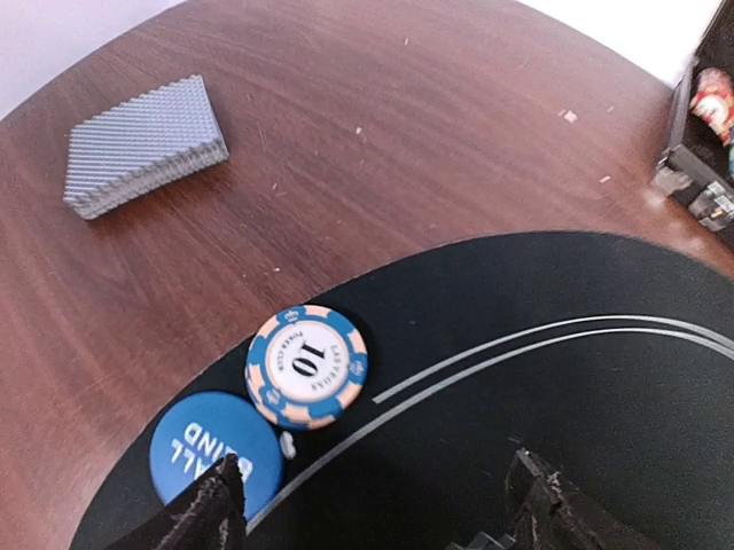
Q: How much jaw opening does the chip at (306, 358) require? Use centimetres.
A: Close to 4.4 centimetres.
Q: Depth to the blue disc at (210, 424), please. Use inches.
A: The depth is 4.7 inches.
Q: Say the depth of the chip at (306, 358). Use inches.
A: That's 5.0 inches.
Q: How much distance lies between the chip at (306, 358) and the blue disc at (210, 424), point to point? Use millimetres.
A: Approximately 42 millimetres.
